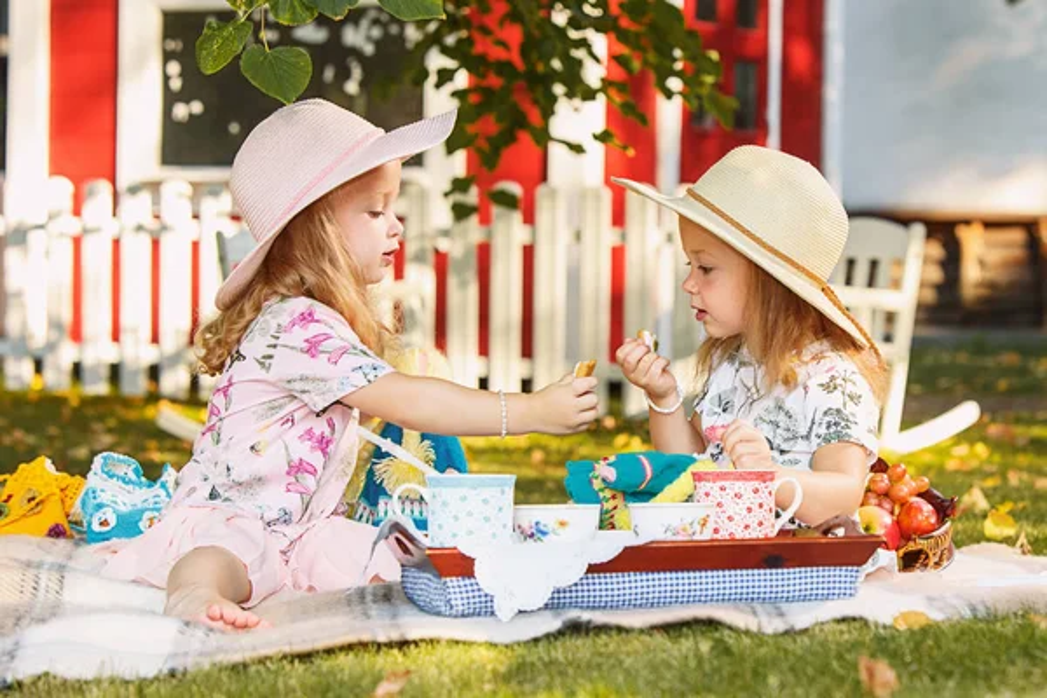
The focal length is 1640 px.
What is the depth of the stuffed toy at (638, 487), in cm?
356.4
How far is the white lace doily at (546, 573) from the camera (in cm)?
326.6
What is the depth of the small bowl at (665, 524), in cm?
342.8
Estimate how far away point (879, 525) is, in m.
3.97
